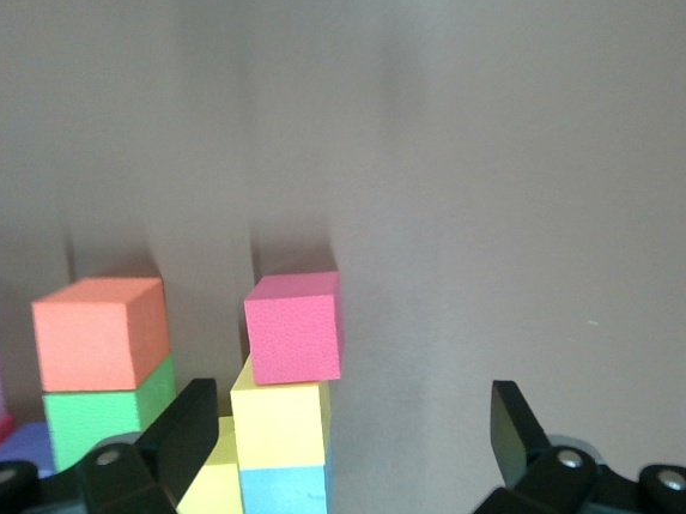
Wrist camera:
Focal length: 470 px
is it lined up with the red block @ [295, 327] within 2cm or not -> no
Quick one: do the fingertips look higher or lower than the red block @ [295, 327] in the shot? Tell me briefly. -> The fingertips are lower in the shot.
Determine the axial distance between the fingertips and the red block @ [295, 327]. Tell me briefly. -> Close to 12.9cm.
